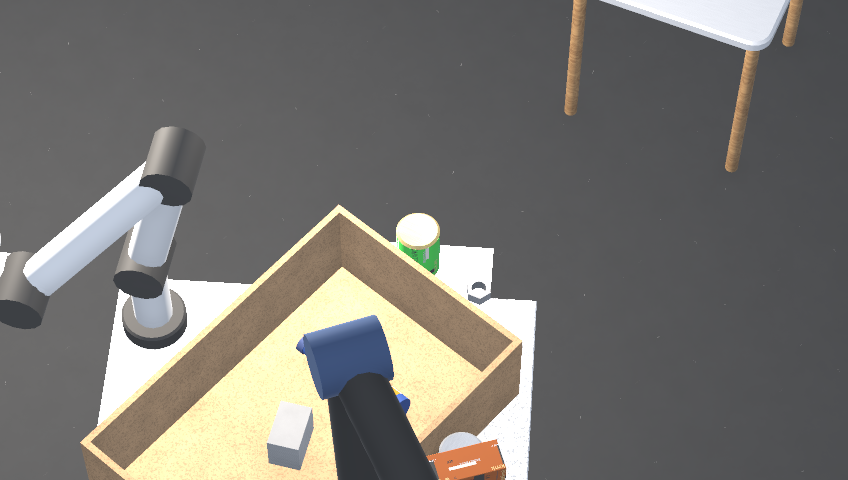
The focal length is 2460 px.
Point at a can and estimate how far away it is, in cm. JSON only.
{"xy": [420, 240], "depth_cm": 413.1}
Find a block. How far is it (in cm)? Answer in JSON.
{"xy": [290, 435], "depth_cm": 396.9}
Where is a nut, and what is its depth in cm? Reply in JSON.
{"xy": [478, 284], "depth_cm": 420.0}
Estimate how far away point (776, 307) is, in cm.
520.1
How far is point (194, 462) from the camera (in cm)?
402.0
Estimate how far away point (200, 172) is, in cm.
538.8
